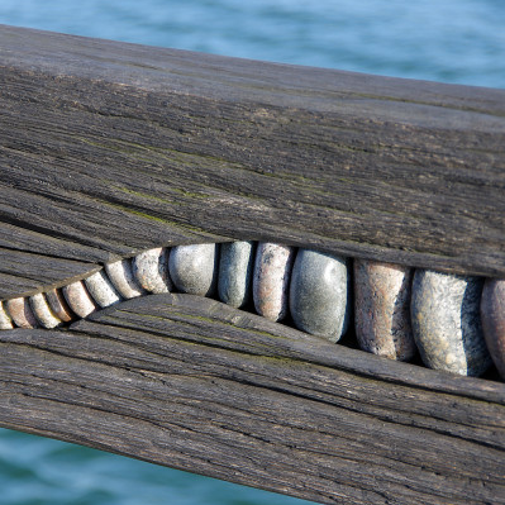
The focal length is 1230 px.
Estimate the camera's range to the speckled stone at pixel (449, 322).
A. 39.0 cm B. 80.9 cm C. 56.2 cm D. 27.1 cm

B.

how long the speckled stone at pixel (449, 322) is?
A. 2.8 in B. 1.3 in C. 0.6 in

A.

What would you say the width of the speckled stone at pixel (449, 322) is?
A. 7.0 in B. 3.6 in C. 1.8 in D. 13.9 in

C.

